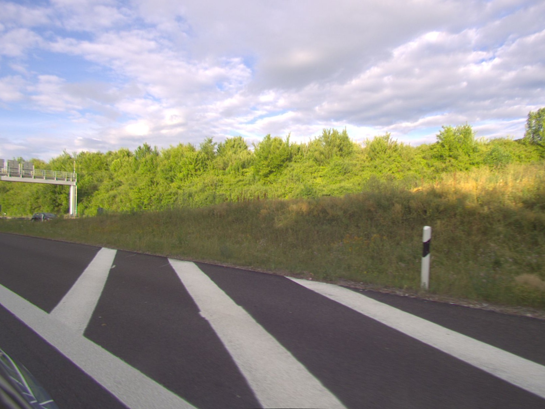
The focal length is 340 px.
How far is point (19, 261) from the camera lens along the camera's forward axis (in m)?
9.67

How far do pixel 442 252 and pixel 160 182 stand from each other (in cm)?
5206

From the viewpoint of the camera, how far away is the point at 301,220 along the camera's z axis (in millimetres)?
11651

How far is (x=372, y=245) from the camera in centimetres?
868

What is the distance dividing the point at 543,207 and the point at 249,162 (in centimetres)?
5486

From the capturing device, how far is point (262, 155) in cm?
5430

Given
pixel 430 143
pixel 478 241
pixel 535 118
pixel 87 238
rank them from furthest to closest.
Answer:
pixel 430 143 → pixel 535 118 → pixel 87 238 → pixel 478 241

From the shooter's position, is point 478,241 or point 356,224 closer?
point 478,241

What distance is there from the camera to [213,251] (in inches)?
417

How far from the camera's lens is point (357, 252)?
821 centimetres

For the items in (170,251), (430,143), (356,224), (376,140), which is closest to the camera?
(356,224)

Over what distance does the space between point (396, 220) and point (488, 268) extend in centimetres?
333

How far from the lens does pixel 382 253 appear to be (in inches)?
323

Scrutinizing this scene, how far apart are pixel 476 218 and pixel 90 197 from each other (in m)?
66.1

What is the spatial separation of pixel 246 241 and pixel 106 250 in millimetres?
4719

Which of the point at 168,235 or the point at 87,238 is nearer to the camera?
the point at 168,235

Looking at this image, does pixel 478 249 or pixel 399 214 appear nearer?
pixel 478 249

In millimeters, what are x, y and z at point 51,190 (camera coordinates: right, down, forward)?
(-41394, -2565, 65877)

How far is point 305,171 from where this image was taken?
49.7 m

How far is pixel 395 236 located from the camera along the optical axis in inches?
348

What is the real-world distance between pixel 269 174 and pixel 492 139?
3387cm

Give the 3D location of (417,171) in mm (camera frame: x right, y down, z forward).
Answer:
(19209, -4301, 44212)

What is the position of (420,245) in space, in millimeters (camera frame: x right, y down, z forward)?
(3239, 879, 7289)
